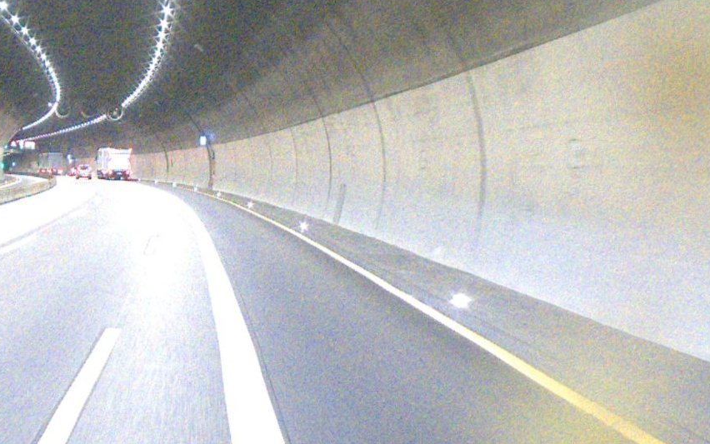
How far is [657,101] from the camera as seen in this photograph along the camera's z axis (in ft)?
43.3

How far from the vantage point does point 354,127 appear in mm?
34852

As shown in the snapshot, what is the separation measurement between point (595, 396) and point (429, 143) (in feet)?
52.4

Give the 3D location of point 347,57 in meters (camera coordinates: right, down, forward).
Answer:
(-0.19, -3.64, 31.20)

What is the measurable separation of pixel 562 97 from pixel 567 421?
8.14 meters

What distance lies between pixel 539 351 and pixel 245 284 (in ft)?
24.4

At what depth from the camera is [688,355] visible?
1191cm

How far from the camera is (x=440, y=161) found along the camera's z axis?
24.7 m

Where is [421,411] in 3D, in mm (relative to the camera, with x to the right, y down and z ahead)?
(429, 1184, 8937)

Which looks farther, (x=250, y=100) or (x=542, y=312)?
(x=250, y=100)

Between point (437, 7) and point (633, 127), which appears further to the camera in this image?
point (437, 7)

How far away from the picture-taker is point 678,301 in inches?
489

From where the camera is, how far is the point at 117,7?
2191 inches

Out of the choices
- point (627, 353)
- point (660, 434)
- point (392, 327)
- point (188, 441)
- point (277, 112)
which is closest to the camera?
point (188, 441)

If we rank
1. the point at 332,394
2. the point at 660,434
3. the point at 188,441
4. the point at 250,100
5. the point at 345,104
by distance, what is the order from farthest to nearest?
the point at 250,100 > the point at 345,104 > the point at 332,394 > the point at 660,434 > the point at 188,441

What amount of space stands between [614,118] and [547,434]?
6729 millimetres

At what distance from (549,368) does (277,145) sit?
4679cm

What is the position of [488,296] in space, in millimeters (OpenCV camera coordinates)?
(1670, 891, 17135)

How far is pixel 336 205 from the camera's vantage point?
39197 millimetres

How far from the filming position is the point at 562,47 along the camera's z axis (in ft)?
52.1

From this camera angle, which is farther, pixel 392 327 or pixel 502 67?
pixel 502 67

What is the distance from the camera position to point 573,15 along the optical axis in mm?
15043

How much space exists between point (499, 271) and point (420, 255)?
6.18m
